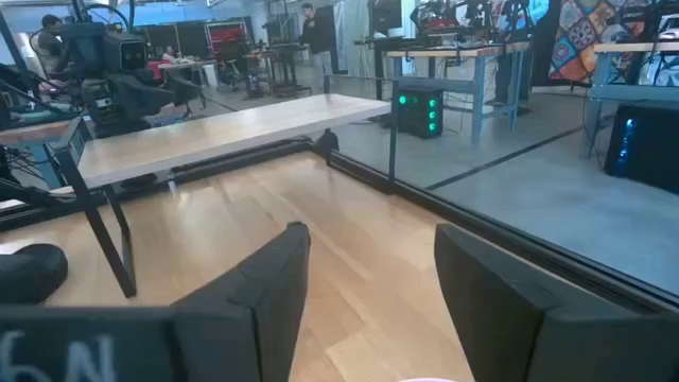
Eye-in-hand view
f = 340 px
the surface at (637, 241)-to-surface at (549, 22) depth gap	216.2 centimetres.
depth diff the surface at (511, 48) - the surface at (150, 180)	255.9 centimetres.
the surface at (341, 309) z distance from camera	35.4 centimetres.
